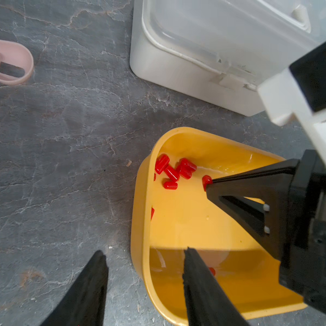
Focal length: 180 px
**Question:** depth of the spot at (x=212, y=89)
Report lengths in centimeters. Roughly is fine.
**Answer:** Around 27 centimeters

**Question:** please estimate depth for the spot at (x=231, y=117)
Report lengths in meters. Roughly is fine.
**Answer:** Around 0.34 meters

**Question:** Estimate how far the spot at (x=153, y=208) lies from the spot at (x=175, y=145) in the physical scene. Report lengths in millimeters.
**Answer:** Around 74 millimeters

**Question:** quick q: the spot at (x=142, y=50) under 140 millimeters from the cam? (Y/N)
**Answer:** N

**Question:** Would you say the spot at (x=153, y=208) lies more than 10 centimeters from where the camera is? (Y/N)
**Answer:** Y

